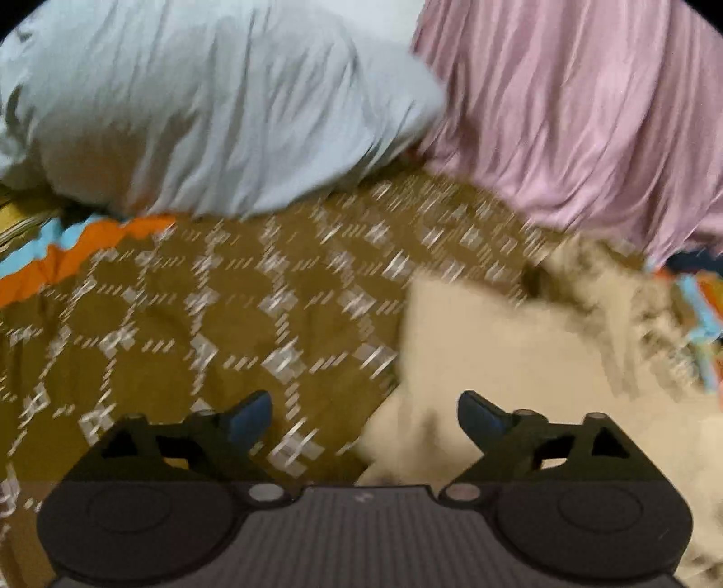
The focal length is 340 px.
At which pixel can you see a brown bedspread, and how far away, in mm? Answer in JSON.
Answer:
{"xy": [181, 344], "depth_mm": 222}

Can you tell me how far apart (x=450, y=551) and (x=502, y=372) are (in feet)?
0.781

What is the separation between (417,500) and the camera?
5.7 centimetres

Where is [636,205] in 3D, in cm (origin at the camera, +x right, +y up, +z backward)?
(90.6, 35.8, -79.1)

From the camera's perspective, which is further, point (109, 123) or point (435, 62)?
point (435, 62)

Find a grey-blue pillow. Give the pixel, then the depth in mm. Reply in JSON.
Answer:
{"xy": [217, 109], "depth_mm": 327}

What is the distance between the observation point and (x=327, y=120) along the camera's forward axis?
0.464 meters

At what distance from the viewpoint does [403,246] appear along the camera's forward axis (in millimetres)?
423

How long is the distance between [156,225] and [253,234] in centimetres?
13.6

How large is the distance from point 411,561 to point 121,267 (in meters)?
0.357

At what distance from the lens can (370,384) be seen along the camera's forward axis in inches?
9.29

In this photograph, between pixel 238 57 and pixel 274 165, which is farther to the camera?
pixel 274 165

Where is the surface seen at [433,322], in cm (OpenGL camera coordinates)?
(6.1, -0.8, -29.0)

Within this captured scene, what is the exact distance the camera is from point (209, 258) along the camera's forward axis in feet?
1.070

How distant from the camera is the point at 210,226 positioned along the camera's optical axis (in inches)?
14.98

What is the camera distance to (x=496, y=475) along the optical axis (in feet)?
0.214

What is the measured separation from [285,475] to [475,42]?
3.738ft

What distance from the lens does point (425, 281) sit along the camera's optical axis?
34.6 centimetres

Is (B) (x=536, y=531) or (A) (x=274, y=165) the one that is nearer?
(B) (x=536, y=531)
